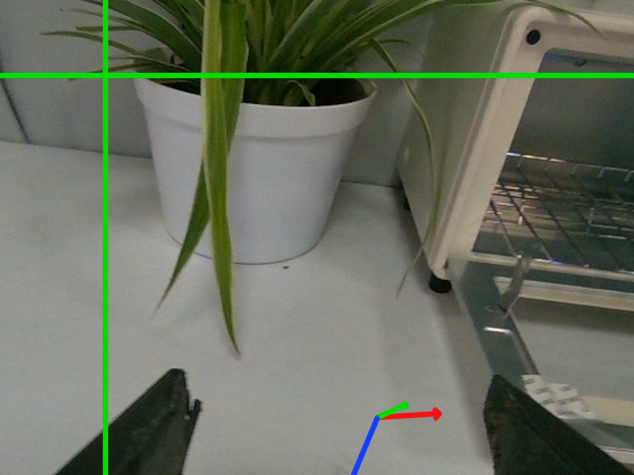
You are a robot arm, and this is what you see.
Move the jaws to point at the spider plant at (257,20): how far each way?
Left by 2.6 cm / up by 4.9 cm
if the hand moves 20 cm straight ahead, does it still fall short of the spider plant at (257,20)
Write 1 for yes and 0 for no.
1
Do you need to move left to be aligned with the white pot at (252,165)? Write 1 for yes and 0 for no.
1
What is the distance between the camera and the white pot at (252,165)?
About 34.9 cm
